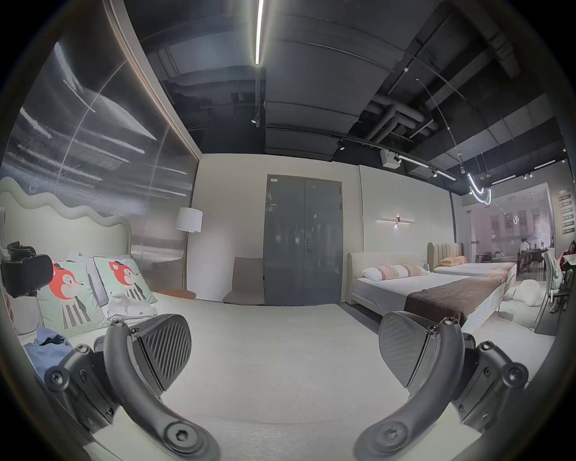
the point at (x=394, y=170) distance from viewpoint: 3.42 m
the point at (x=196, y=191) depth estimate: 2.80 m
distance camera to the point at (x=220, y=211): 2.81 m
deeper object, the point at (x=283, y=285) vs the point at (x=340, y=106): The point at (x=283, y=285)
sensor-to-point at (x=319, y=255) distance: 2.95 m
depth to the point at (x=264, y=211): 2.91 m
